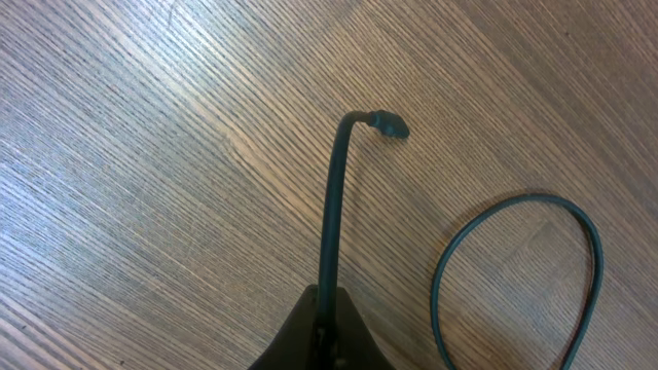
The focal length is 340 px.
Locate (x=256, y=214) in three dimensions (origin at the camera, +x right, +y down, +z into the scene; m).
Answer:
(-0.037, 0.014, 0.171)

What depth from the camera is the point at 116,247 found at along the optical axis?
16.3cm

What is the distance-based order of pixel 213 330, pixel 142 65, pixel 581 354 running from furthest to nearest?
1. pixel 581 354
2. pixel 213 330
3. pixel 142 65

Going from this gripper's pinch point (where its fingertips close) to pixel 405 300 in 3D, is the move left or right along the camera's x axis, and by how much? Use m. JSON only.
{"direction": "right", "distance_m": 0.044}

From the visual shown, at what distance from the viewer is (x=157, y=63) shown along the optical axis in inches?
6.07

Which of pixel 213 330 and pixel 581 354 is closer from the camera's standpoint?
pixel 213 330

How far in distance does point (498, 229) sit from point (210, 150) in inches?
6.46

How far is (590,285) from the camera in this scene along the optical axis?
8.16 inches

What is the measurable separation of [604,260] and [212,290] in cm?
23.5

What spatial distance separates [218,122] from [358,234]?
0.300 feet

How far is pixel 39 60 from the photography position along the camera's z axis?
147 millimetres

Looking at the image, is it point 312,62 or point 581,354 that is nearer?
point 312,62

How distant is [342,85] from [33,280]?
7.00 inches

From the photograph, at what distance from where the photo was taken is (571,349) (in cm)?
21.1

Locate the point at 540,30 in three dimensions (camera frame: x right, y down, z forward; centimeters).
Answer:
(11.4, -8.4, 17.9)

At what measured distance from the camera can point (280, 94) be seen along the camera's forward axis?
164mm

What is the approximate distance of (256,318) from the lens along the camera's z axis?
0.178 metres

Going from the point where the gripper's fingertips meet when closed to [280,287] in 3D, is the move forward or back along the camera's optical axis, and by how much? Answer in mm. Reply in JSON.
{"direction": "forward", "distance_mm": 83}

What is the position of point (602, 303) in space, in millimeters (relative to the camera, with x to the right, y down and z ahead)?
(175, 75, 210)

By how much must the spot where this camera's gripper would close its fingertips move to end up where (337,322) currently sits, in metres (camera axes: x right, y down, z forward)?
(0.003, -0.005, -0.024)

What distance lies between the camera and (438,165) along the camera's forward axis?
181mm

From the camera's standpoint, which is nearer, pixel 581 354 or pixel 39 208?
pixel 39 208

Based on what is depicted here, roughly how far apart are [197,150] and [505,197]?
6.64 inches

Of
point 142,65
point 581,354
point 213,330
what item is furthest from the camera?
point 581,354

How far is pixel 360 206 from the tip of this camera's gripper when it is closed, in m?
0.087

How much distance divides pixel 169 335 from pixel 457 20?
0.222m

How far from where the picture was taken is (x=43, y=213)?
0.511 feet
